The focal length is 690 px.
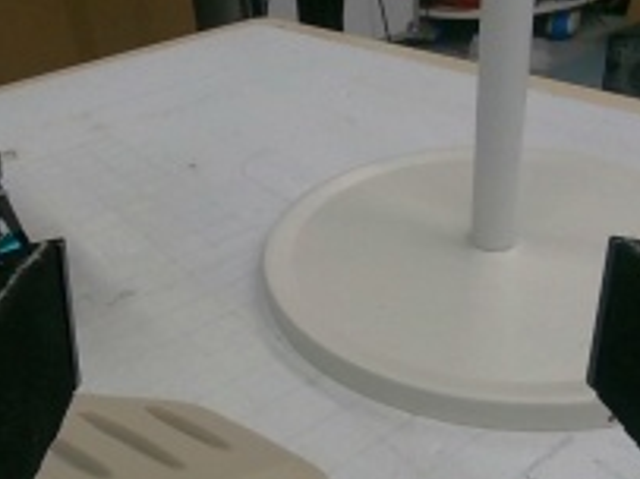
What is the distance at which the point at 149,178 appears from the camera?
17.12 inches

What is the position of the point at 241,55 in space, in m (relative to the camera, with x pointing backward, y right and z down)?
(-0.670, -0.079, -0.180)

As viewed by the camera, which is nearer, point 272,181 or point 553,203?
point 553,203

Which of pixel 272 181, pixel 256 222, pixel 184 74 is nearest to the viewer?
pixel 256 222

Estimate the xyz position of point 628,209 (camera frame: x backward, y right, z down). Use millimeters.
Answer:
(-330, 142, -14)

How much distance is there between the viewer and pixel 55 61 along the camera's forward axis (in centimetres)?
187.4

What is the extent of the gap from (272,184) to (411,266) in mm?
135

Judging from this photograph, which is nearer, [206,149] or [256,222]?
[256,222]

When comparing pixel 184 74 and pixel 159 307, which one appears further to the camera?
pixel 184 74

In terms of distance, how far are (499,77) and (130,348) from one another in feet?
0.60

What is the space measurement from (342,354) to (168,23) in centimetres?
193.4

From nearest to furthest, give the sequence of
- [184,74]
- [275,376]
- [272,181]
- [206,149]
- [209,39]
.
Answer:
[275,376] < [272,181] < [206,149] < [184,74] < [209,39]

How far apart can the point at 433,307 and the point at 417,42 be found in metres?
2.82

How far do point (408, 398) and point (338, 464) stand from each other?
0.04 m

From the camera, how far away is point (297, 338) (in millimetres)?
273

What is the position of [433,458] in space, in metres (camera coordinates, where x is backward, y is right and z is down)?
(-0.225, 0.036, 0.071)

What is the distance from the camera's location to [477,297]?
0.918 ft

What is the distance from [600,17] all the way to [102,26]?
2.23 meters

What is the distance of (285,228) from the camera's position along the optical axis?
33.9 centimetres

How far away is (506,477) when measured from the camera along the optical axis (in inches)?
8.54

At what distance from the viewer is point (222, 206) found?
0.39 meters

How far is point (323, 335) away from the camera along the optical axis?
0.27 m

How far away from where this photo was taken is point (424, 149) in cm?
43.8
